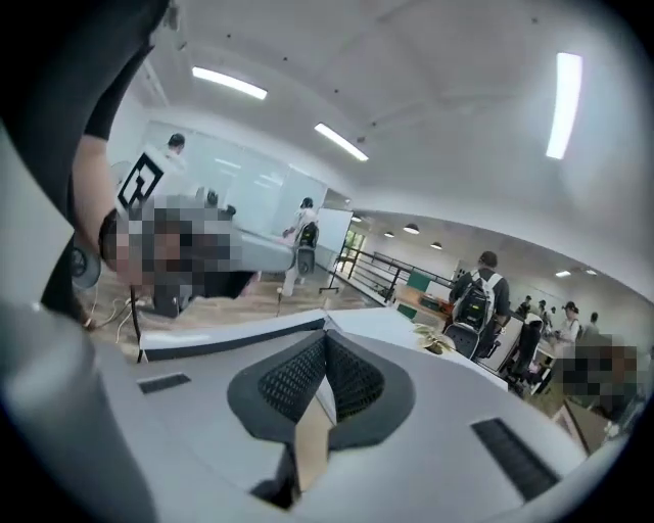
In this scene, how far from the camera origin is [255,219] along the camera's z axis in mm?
3339

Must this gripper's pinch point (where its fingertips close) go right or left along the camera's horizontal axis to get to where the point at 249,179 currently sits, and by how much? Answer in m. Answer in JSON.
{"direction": "left", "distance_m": 1.751}

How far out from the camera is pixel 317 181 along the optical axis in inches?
151.09

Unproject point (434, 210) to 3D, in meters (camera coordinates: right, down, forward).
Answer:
(2.174, -0.975, 2.747)

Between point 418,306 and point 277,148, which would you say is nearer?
point 418,306

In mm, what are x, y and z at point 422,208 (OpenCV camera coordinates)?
(2010, -1064, 2949)

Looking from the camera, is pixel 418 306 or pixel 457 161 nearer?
pixel 418 306

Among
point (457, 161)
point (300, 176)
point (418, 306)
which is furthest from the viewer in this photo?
point (300, 176)

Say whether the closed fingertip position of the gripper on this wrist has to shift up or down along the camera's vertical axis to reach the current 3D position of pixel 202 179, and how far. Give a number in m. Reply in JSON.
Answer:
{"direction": "up", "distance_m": 1.697}

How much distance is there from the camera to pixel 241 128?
2527 mm

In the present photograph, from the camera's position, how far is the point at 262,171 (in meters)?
3.092

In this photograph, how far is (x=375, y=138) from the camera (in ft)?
9.879

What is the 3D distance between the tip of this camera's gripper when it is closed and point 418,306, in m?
1.922

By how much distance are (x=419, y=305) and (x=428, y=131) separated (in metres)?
3.246

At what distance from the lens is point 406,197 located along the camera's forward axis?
3.282m

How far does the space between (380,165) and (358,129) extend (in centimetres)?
137.7

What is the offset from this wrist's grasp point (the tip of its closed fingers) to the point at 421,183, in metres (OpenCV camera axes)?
(2.104, -1.753, 2.896)

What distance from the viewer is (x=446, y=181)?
2.576m

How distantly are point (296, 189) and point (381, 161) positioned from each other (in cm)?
249.2

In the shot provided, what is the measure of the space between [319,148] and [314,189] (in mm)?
1112

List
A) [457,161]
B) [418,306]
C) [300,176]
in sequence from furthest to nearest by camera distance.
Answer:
[300,176], [457,161], [418,306]

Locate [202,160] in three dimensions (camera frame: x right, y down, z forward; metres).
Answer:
(-2.616, -2.030, 2.371)

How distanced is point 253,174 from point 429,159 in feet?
13.202

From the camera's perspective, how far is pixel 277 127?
9.445 feet

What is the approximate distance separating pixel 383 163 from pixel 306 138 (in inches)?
87.70

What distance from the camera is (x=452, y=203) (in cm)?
247.6
